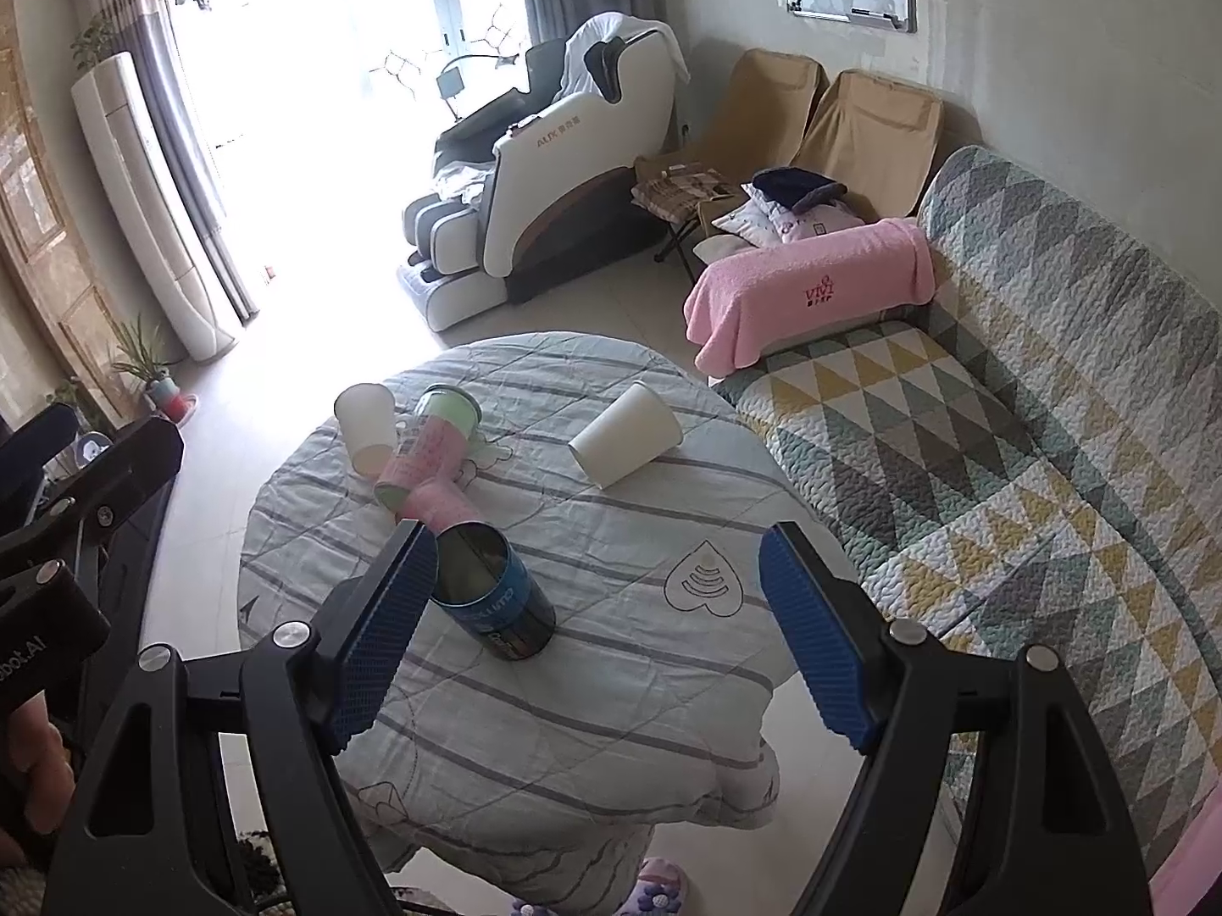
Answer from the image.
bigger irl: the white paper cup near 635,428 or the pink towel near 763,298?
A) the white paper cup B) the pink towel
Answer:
B
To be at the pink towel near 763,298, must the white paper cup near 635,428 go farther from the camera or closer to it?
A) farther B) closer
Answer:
A
